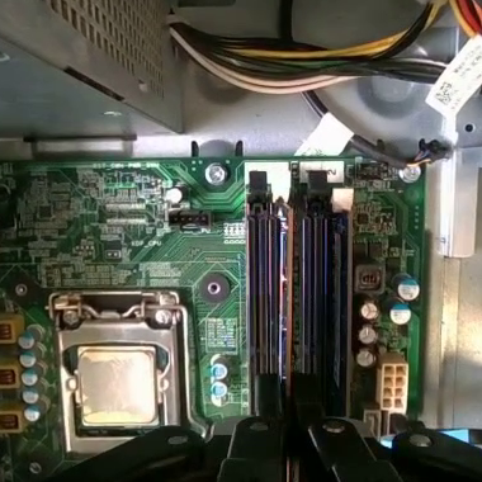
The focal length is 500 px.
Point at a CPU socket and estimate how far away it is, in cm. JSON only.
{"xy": [123, 350], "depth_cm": 19.2}
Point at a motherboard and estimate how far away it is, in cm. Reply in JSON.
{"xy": [45, 312], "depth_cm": 19.4}
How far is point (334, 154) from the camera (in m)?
0.187
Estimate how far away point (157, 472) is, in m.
0.095
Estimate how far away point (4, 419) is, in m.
0.193
